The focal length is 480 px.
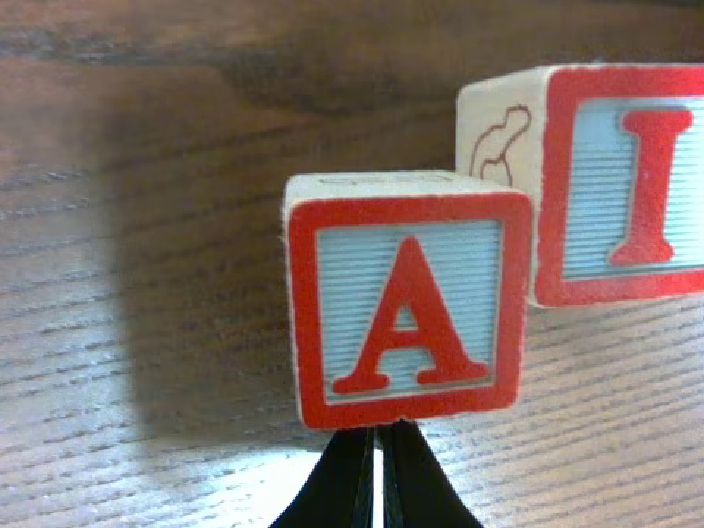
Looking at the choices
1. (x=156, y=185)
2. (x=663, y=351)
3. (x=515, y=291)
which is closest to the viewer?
(x=515, y=291)

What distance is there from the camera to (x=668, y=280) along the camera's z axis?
0.210ft

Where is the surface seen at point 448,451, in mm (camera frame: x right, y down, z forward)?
(21, 40, 102)

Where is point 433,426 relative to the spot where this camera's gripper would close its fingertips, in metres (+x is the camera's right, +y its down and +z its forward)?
(0.014, 0.000, 0.004)

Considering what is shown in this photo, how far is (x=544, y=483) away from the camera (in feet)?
0.354

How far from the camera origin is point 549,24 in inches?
3.17

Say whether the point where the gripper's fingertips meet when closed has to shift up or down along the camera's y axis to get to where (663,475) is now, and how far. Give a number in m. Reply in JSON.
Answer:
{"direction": "down", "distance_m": 0.018}

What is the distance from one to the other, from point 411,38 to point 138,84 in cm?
4.4

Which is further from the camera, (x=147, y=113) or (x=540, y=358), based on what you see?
(x=540, y=358)

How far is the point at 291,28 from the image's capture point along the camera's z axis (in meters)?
0.076

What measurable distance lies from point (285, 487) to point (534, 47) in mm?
97

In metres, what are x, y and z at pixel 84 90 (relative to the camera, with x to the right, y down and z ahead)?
(-0.041, -0.027, 0.075)

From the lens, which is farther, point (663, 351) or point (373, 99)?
point (663, 351)

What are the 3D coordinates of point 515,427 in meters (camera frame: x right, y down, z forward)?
(0.036, 0.036, 0.102)

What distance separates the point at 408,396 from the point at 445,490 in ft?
0.042

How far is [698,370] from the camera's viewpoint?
10.5 centimetres

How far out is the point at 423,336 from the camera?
0.060m

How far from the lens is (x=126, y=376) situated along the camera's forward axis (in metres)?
0.088

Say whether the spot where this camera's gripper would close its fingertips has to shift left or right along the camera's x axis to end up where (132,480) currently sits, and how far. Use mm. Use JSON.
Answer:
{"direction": "left", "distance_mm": 46}

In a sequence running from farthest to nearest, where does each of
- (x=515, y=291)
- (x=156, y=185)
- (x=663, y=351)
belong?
(x=663, y=351) > (x=156, y=185) > (x=515, y=291)

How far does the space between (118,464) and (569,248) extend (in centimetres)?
8.9

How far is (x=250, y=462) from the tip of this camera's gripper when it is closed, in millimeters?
25

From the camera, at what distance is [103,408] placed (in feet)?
0.291

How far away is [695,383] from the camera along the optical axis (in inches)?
4.17

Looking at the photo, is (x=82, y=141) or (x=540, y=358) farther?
(x=540, y=358)

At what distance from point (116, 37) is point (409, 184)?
5.0 cm
